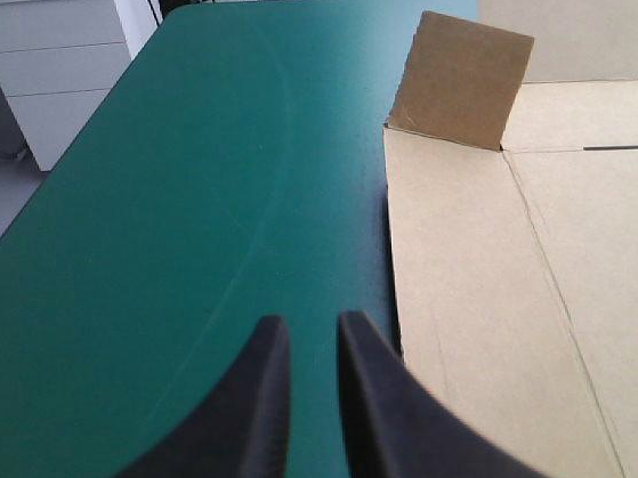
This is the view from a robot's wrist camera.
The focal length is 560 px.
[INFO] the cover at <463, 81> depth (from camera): 0.42 metres
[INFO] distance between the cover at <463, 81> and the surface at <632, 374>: 0.23 metres
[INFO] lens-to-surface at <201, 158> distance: 0.47 metres
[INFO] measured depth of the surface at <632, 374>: 0.30 metres
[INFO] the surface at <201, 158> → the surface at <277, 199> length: 0.09 metres
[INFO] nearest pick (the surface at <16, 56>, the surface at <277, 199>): the surface at <277, 199>
